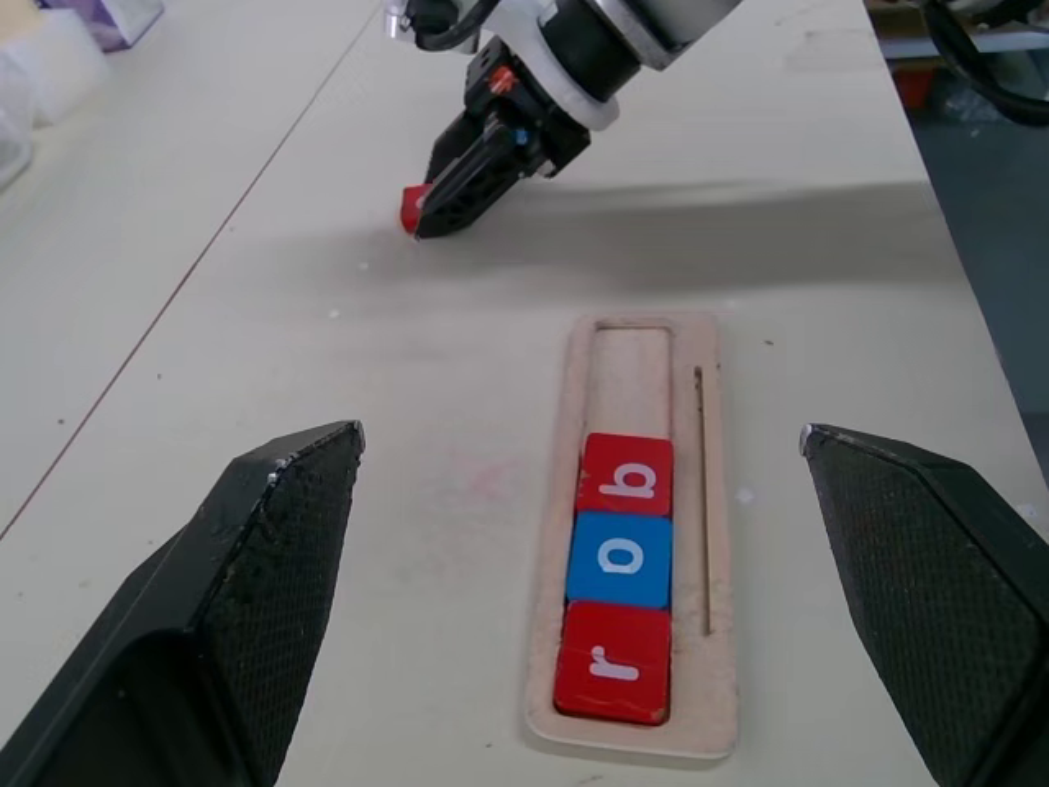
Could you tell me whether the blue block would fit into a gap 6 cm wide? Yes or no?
Yes.

